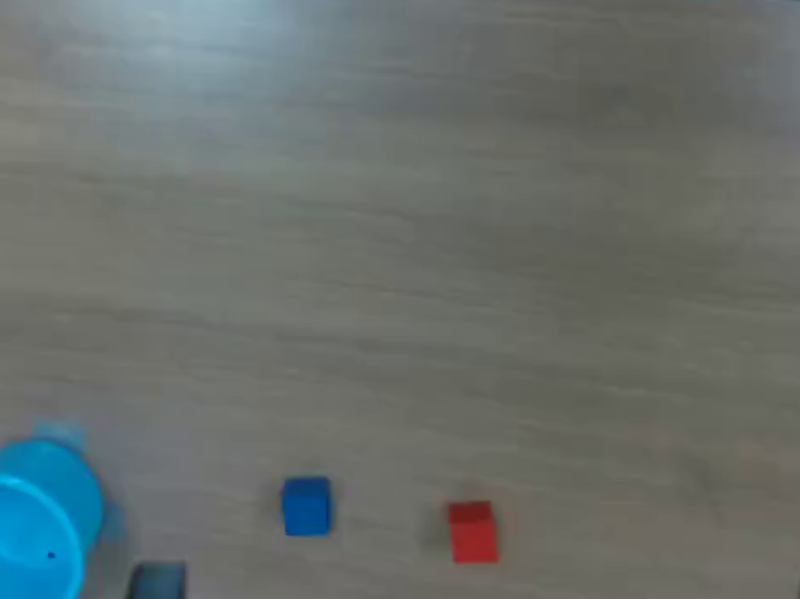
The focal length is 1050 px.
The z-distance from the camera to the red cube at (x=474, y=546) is 601 millimetres.
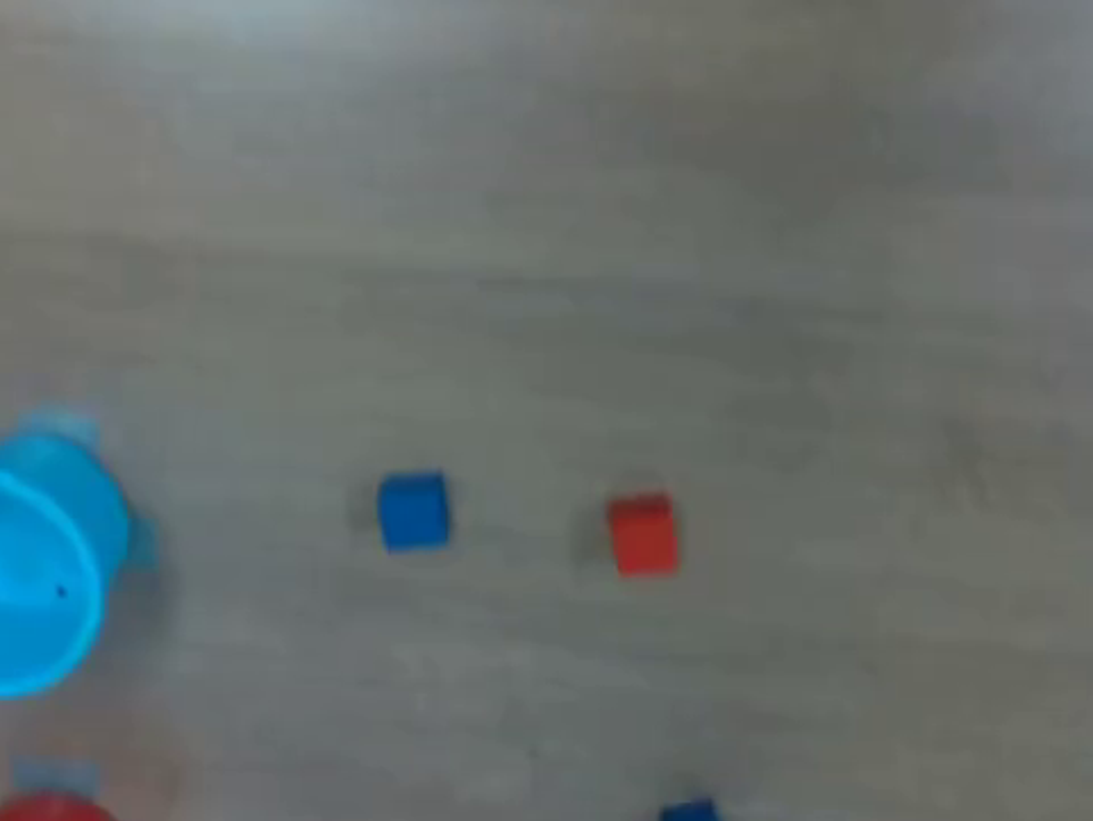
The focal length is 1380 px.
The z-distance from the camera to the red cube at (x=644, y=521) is 569 millimetres.
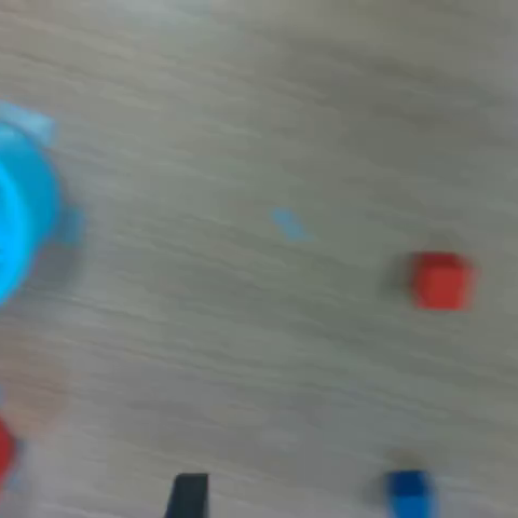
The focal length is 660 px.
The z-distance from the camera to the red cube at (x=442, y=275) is 368 millimetres.
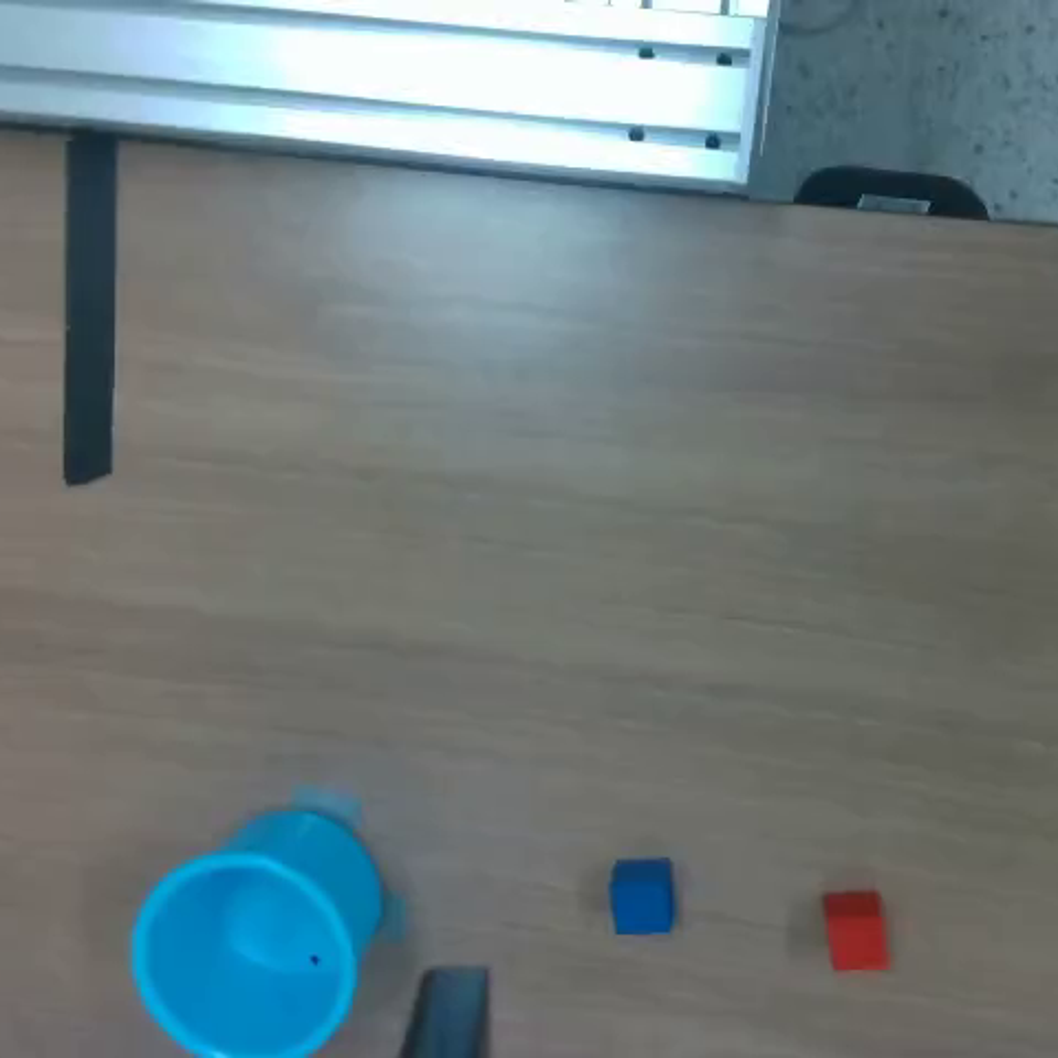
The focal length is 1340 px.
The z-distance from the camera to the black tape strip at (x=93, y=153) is 597 millimetres.
